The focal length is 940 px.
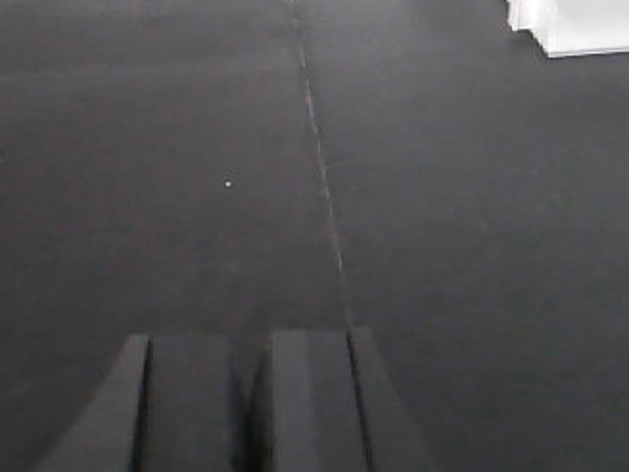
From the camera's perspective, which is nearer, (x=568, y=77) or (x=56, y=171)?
(x=56, y=171)

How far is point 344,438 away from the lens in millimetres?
97

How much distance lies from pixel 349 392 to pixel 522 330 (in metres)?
0.29

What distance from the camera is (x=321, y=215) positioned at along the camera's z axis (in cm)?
46.2

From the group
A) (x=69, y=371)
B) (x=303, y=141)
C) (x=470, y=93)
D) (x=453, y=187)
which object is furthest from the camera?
(x=470, y=93)

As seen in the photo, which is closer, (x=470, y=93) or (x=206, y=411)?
(x=206, y=411)

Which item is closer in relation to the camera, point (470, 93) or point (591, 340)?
point (591, 340)

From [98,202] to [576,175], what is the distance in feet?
0.79

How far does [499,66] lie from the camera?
0.60 meters

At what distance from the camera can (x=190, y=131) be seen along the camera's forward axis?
1.776ft

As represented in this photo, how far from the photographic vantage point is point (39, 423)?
35.0 cm

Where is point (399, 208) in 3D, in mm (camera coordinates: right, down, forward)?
(41, -14, 464)

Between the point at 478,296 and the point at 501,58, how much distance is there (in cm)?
25.3

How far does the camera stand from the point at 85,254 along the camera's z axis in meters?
0.44

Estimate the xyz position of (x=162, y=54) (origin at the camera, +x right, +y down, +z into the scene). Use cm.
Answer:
(-10.5, -12.4, 63.8)

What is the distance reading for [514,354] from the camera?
0.38m

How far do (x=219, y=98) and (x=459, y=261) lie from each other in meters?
0.22

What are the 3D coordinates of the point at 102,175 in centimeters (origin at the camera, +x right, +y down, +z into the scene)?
(-11.4, -3.2, 50.3)

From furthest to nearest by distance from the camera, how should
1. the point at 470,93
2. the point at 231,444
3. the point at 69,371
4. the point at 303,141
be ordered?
the point at 470,93, the point at 303,141, the point at 69,371, the point at 231,444

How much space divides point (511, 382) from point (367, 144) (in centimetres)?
19.3

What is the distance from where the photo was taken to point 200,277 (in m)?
0.42

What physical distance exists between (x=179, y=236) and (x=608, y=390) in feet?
0.66

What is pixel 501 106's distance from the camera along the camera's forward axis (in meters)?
0.55
